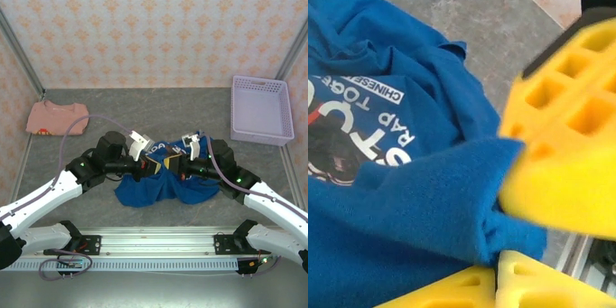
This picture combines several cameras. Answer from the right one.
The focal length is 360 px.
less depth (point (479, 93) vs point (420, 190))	Point (420, 190)
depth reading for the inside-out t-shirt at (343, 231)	11 centimetres
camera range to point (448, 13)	48 centimetres
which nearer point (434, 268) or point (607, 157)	Point (607, 157)
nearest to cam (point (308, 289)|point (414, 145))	Point (308, 289)
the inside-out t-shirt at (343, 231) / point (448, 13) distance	43 centimetres
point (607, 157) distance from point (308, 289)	9 centimetres
